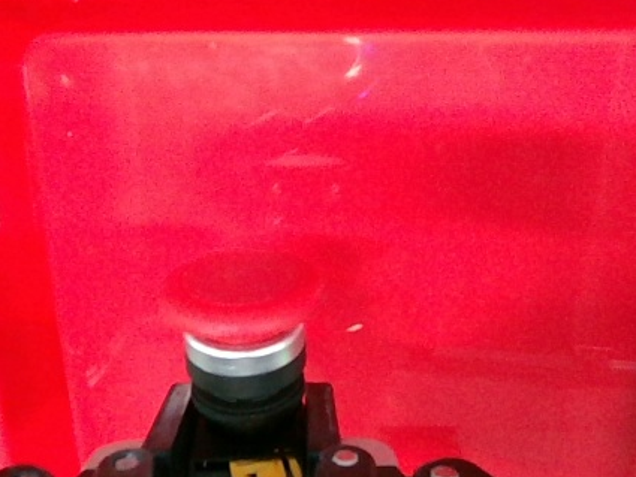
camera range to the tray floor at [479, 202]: 186 millimetres
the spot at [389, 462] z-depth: 129 millimetres
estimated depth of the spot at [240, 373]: 128 millimetres
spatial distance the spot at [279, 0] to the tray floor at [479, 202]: 87 millimetres
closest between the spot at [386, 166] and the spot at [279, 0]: The spot at [279, 0]
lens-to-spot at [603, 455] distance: 214 millimetres
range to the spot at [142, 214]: 200 millimetres
